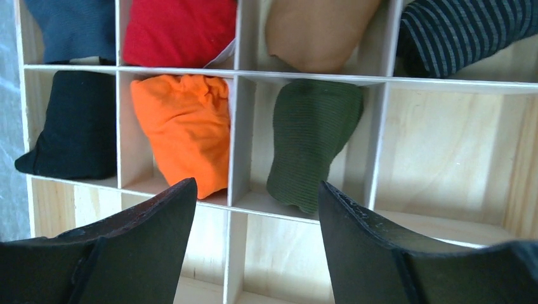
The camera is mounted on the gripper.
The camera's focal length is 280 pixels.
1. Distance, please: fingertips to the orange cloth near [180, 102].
12.2 centimeters.
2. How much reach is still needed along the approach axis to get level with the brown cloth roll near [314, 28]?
11.3 centimeters.
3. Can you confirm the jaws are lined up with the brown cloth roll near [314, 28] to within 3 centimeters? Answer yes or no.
No.
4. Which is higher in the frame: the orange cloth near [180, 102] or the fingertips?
The orange cloth near [180, 102].
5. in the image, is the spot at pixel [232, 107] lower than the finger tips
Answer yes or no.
No.
